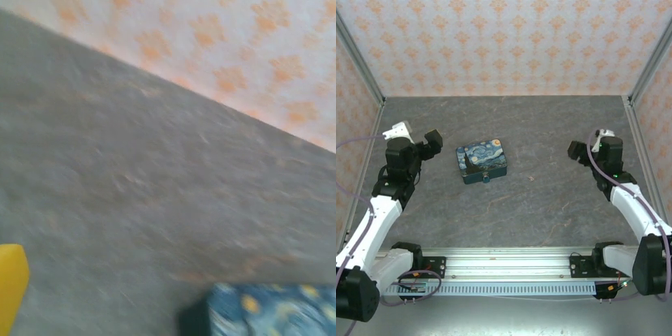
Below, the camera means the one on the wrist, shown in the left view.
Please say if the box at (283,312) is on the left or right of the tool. right
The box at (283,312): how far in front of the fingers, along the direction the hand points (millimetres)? around 112 mm
